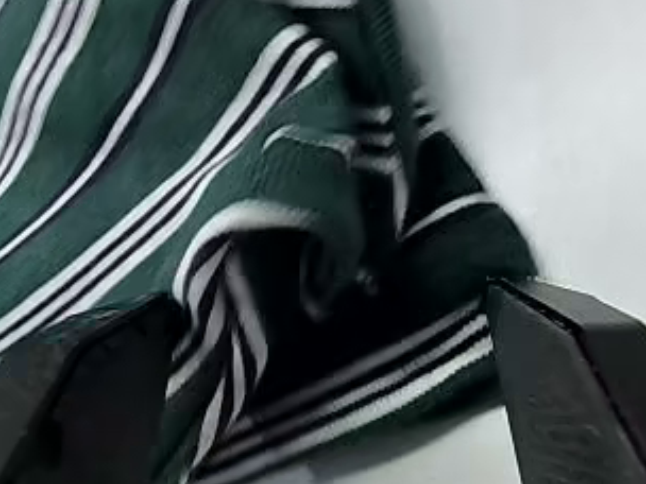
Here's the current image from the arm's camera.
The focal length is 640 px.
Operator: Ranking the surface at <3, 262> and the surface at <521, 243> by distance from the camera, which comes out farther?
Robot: surface at <3, 262>
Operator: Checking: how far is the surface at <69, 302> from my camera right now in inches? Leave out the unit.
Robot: 5.2
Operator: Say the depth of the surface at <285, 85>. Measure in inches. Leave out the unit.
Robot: 4.6
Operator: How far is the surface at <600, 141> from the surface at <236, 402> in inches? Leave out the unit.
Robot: 3.2
